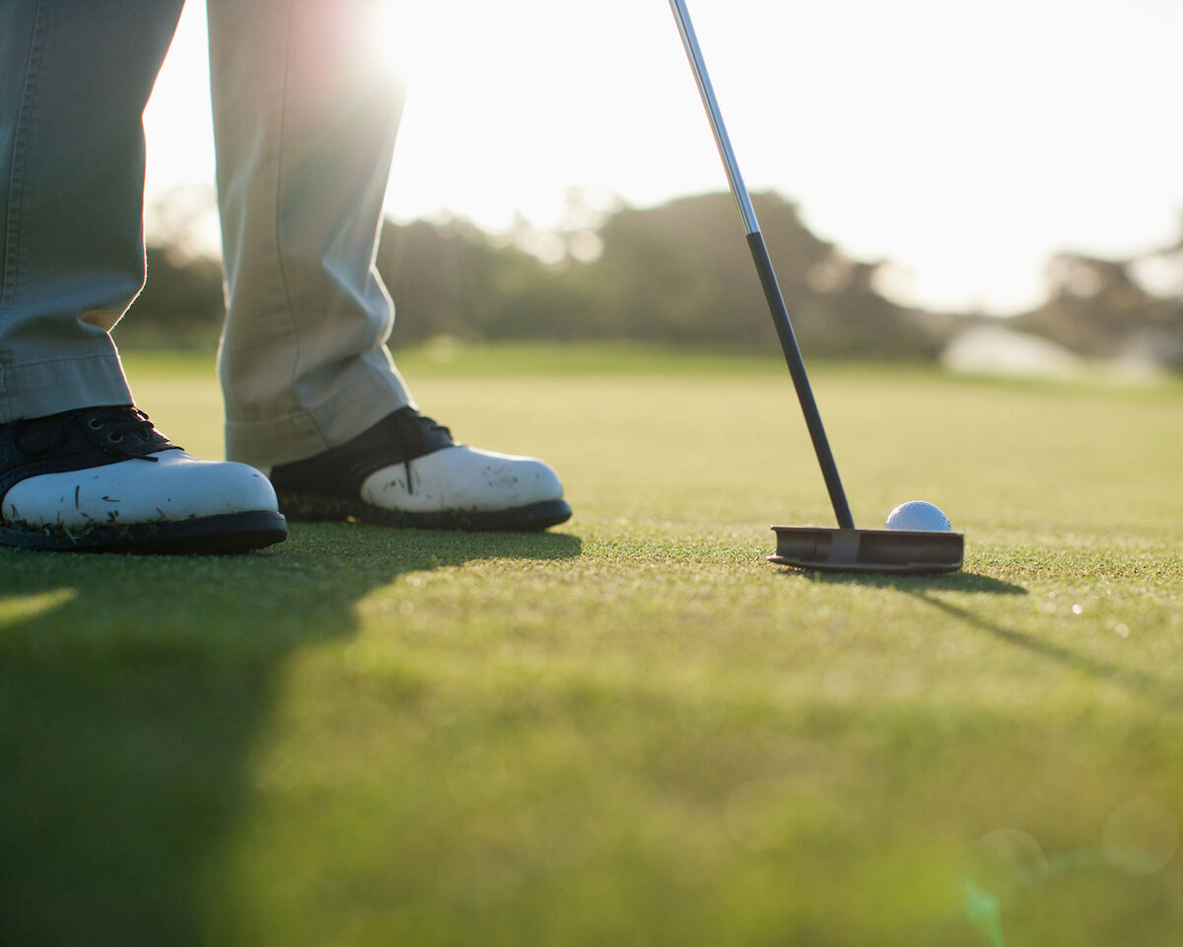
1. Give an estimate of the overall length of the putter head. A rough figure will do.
Estimated 0.10m.
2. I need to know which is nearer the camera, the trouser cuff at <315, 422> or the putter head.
The putter head is closer.
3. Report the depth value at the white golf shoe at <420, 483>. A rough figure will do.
Approximately 1.00m.
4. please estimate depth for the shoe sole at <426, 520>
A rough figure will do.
About 1.00m.
